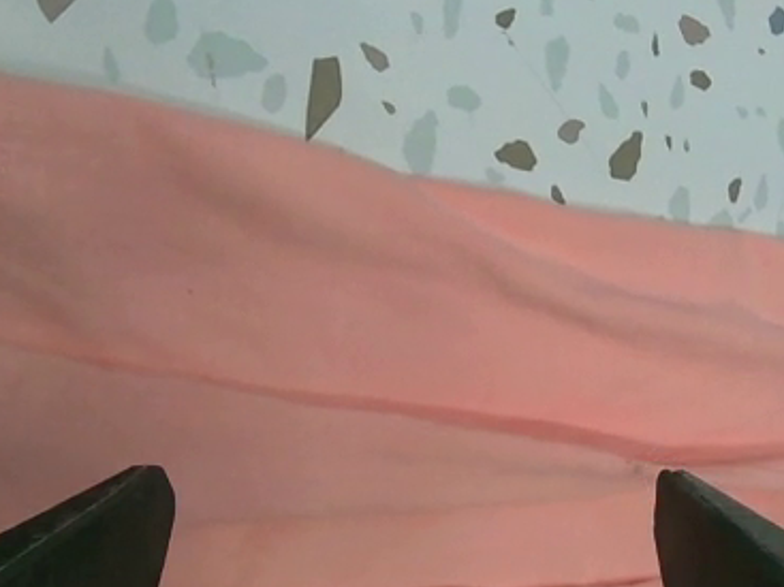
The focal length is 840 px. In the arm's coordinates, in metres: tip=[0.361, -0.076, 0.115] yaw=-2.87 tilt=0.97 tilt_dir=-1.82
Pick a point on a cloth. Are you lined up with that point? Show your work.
Cloth: pixel (411, 393)
Where the gripper would land if lowered vertically: (200, 422)
Gap right in the picture ≈ 0.072 m
Gap up in the picture ≈ 0.004 m
Picture right, in the arm's axes = (cos(yaw), sin(yaw)) = (cos(-2.87), sin(-2.87)) = (-0.963, -0.268)
Picture up, in the arm's axes = (-sin(yaw), cos(yaw)) = (0.268, -0.963)
Move = gap right × picture right + gap up × picture up = 0.072 × (-0.963, -0.268) + 0.004 × (0.268, -0.963) = (-0.068, -0.023) m
New position = tip + move = (0.361, -0.076) + (-0.068, -0.023) = (0.293, -0.099) m
Length of the move = √((-0.068)² + (-0.023)²) = 0.072 m
Lined up (within 0.02 m)? 0.072 ≥ 0.02, so no
